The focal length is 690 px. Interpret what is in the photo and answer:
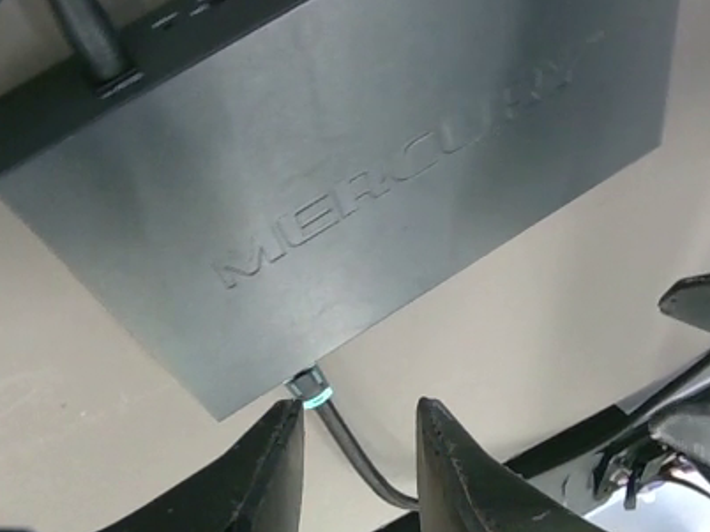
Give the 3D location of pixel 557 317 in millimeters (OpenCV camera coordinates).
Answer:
(91, 23, 309)

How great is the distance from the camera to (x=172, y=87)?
12.9cm

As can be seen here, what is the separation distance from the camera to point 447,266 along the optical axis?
202 mm

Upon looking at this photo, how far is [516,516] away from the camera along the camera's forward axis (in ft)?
0.27

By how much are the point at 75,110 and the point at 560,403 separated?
0.32 metres

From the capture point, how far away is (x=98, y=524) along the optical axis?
0.24 metres

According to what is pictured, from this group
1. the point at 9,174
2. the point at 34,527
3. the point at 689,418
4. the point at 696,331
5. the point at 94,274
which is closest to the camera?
the point at 9,174

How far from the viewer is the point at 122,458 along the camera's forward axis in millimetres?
226

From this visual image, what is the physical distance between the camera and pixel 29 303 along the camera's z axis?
0.561 ft

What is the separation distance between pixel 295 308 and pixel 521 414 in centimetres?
21.8

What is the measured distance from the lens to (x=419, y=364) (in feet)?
0.91

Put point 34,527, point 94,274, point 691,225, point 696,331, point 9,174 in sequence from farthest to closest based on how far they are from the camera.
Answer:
1. point 696,331
2. point 691,225
3. point 34,527
4. point 94,274
5. point 9,174

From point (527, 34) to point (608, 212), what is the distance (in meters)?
0.13

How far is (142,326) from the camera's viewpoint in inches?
6.27

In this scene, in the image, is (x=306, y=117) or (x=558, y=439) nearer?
(x=306, y=117)

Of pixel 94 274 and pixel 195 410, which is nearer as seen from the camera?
pixel 94 274

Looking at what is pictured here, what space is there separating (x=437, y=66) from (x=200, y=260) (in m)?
0.07

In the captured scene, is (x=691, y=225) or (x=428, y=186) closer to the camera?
(x=428, y=186)

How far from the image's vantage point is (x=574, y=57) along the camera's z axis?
0.17 m

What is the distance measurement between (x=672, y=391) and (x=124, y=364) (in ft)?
1.21

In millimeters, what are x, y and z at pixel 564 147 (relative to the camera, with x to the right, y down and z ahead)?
(58, -32, 194)

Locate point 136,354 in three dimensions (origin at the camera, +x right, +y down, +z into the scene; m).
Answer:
(-0.064, 0.026, 0.200)

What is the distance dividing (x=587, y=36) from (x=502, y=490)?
0.404ft
